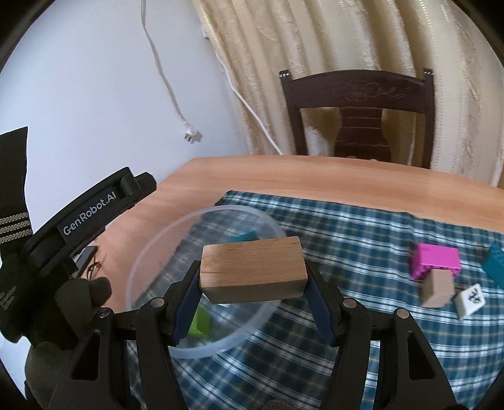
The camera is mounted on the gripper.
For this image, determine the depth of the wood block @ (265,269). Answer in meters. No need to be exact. The camera is 0.10 meters from the wood block @ (265,269).
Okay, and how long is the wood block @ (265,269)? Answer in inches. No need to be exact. Approximately 2 inches.
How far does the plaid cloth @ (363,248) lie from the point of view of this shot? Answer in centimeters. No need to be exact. Somewhere near 20 centimeters.
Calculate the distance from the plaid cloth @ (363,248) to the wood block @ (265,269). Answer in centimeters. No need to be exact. 16 centimeters or so.
